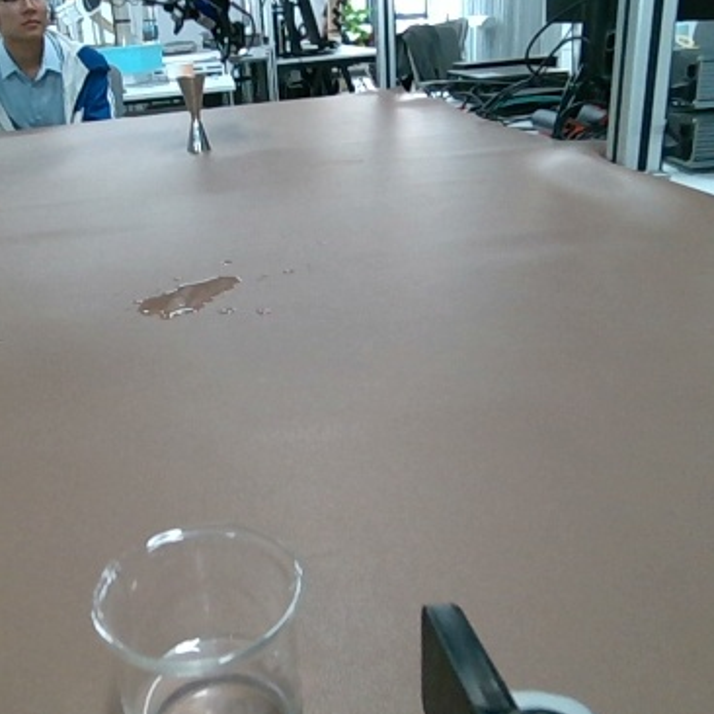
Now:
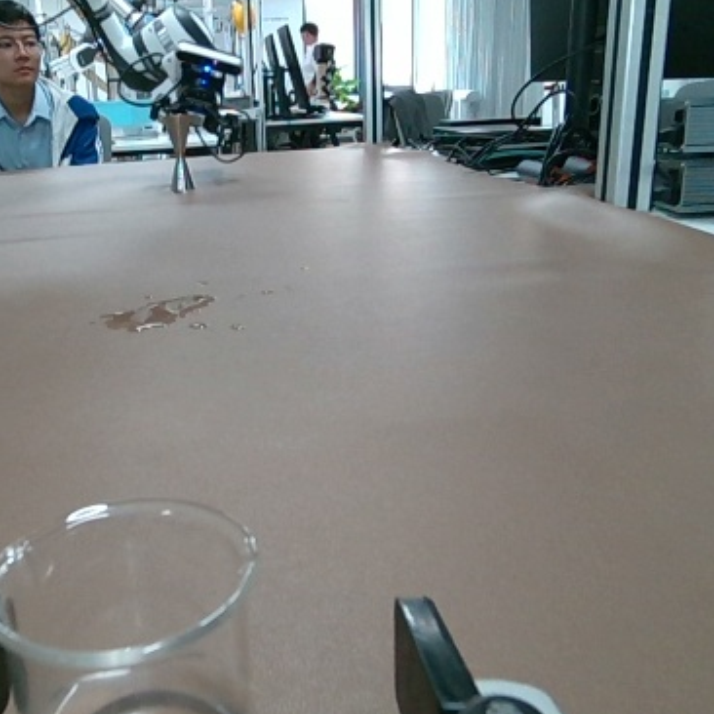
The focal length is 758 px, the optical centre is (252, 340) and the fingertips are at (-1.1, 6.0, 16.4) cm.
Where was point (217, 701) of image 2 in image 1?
[270, 680]
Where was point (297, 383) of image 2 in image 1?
[321, 371]
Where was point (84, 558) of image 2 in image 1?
[163, 573]
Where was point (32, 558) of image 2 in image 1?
[122, 576]
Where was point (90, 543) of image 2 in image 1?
[167, 561]
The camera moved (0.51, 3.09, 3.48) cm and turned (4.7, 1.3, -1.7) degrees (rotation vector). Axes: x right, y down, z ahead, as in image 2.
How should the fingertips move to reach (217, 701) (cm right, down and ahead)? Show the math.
Same point in image 1: (270, 680)
Lens distortion: small
Without the rotation = (270, 680) rotated by (-4.7, -1.3, 1.7) degrees = (242, 758)
Parallax in y = 758 − 701 = 57 px
Pixels from centre = 758 − 340 = 418 px
Depth = (focal length × move down − pixels from centre × move ahead) ÷ parallax = (758 × 3.09 − 418 × 3.48) ÷ 57 = (2342.22 − 1454.64) ÷ 57 = 887.58 ÷ 57 = 15.6 cm
Right of the camera = (x − centre x) × depth ÷ focal length = (217 − 252) × 15.6 ÷ 758 = -0.7 cm
Down from the camera = (y − centre y) × depth ÷ focal length = (701 − 340) × 15.6 ÷ 758 = 7.4 cm
Offset = (right, down, depth) − fingertips = (-0.7, 7.4, 15.6) − (-1.1, 6.0, 16.4) = (0.4, 1.4, -0.8) cm
Between the fingers? maybe
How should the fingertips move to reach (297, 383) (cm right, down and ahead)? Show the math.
Same point in image 1: (321, 371)
Lens distortion: small
Without the rotation = (321, 371) rotated by (-4.7, -1.3, 1.7) degrees = (302, 435)
Parallax in y = 435 − 383 = 52 px
Pixels from centre = 435 − 340 = 95 px
Depth = (focal length × move down − pixels from centre × move ahead) ÷ parallax = (758 × 3.09 − 95 × 3.48) ÷ 52 = (2342.22 − 330.6) ÷ 52 = 2011.62 ÷ 52 = 38.7 cm
Right of the camera = (x − centre x) × depth ÷ focal length = (297 − 252) × 38.7 ÷ 758 = 2.3 cm
Down from the camera = (y − centre y) × depth ÷ focal length = (383 − 340) × 38.7 ÷ 758 = 2.2 cm
Offset = (right, down, depth) − fingertips = (2.3, 2.2, 38.7) − (-1.1, 6.0, 16.4) = (3.4, -3.8, 22.3) cm
Between the fingers? no
